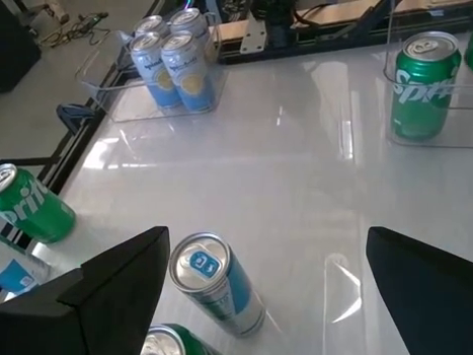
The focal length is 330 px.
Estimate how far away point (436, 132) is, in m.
0.416
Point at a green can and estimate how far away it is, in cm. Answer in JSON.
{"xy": [16, 197], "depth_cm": 41.2}
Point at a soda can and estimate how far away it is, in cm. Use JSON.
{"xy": [206, 270], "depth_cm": 25.1}
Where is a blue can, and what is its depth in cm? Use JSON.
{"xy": [183, 56], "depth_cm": 51.4}
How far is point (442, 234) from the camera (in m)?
0.355
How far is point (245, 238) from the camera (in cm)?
41.6
